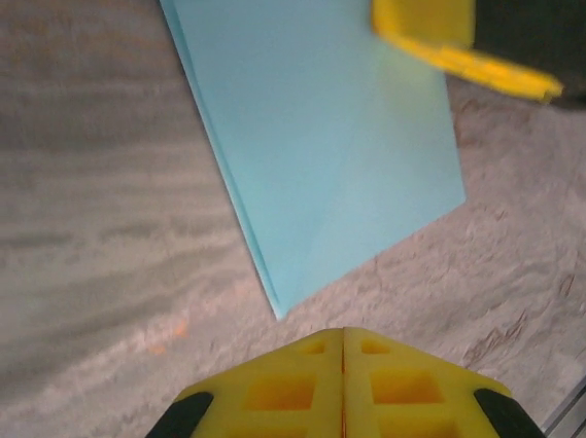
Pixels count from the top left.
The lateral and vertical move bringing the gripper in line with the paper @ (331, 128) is zero centimetres to the left and three centimetres up.
